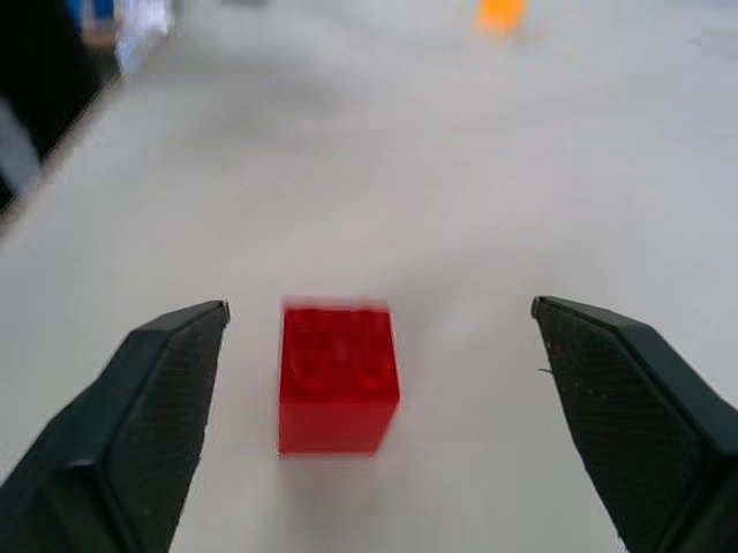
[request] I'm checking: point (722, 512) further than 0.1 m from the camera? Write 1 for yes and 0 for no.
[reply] 0
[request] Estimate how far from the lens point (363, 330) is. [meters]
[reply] 0.130 m.
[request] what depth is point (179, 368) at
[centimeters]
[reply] 7.5 cm.
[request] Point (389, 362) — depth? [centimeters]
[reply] 12.4 cm.
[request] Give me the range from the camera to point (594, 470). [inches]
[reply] 3.1 in.
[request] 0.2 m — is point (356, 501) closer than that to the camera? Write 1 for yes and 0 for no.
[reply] 1
